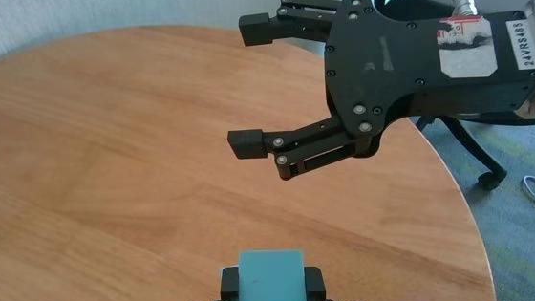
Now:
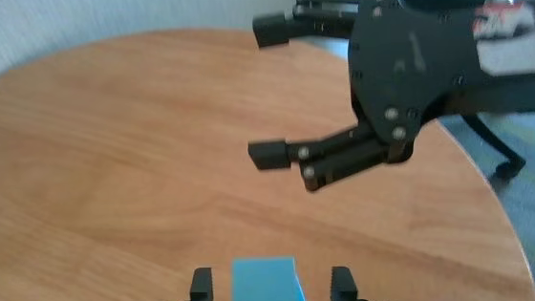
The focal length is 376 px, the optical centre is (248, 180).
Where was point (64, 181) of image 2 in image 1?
[53, 165]
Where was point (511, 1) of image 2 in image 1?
[475, 14]
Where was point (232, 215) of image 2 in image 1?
[214, 204]
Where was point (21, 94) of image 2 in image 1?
[15, 80]
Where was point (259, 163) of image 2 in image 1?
[237, 151]
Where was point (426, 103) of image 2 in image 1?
[391, 101]
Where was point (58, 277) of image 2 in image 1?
[44, 256]
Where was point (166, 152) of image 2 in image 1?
[154, 142]
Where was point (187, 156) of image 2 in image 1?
[175, 147]
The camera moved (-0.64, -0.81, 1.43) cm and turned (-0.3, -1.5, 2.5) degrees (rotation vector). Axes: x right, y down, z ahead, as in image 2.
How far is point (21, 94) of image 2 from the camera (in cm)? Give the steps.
Match in image 1: (15, 80)
Lens distortion: small
With the camera's turn undone = (15, 80) rotated by (0.3, 1.5, -2.5) degrees = (24, 89)
Disparity in y = 89 − 94 = -5 px, too small to triangulate
Estimated depth ≈ 41.7 cm
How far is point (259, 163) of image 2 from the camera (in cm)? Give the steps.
Match in image 1: (237, 151)
Lens distortion: small
With the camera's turn undone = (237, 151) rotated by (0.3, 1.5, -2.5) degrees = (246, 149)
Disparity in y = 149 − 163 = -14 px
Pixels from centre = 149 − 180 = -31 px
Depth = (focal length × move down − pixels from centre × move ahead) / disparity = (376 × (-0.81) − (-31) × 1.43) / (-14) = (-304.56 − (-44.33)) / (-14) = -260.23 / (-14) = 18.6 cm
